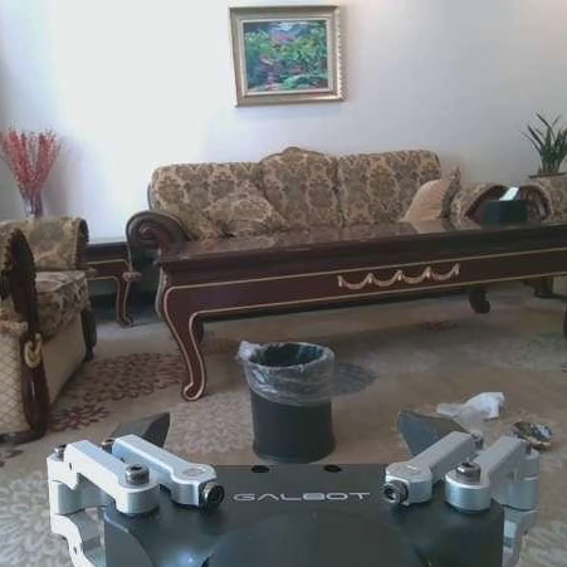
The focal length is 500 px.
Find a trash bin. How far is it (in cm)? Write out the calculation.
Location: (289, 376)
Edge pixels: (252, 402), (330, 402)
Size in pixels = 330 - 252 = 78 px
Actual size: about 20.1 cm
Depth = focal length * actual size / size in pixels = 500 * 20.1 / 78 = 128.8 cm
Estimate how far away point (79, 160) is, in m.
3.482
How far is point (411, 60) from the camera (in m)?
3.652
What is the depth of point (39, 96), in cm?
336.3
